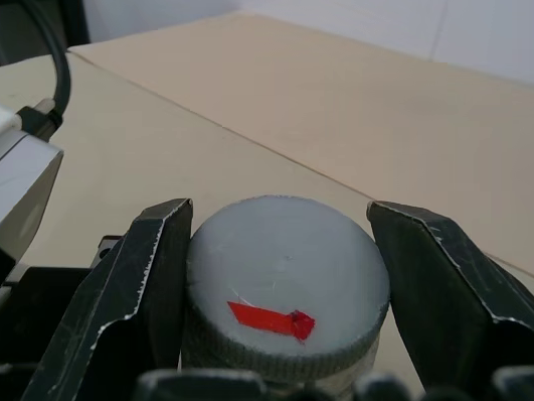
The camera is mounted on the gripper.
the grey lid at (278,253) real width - 4.2 cm
